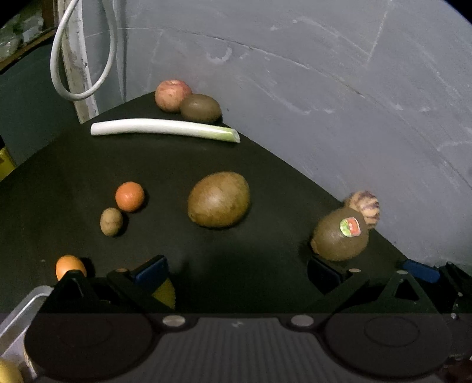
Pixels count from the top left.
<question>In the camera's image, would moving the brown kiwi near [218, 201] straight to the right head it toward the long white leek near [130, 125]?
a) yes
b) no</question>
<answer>b</answer>
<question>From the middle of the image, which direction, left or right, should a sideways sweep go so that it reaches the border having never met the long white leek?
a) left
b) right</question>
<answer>b</answer>
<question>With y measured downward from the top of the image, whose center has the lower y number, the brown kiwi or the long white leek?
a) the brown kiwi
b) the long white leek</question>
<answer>b</answer>
